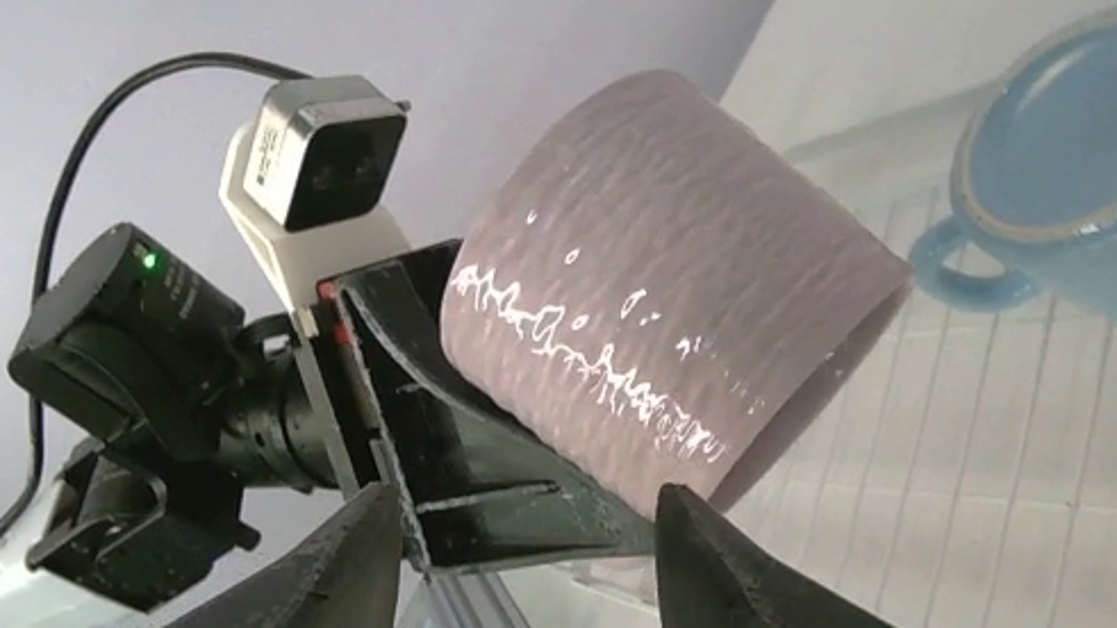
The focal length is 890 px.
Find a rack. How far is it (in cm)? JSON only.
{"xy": [990, 483], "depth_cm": 43.7}
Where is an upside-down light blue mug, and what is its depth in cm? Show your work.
Pixel: (1093, 151)
Opposite edges: (1080, 303), (1109, 10)
Size in pixels = √((1109 − 1080)² + (303 − 10)²) = 294 px
Real size ≈ 10.7 cm
Depth = focal length × real size / size in pixels = 890 × 10.7 / 294 = 32.4 cm
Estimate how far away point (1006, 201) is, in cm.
33.3
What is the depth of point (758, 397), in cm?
18.7
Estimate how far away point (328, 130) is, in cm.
26.2
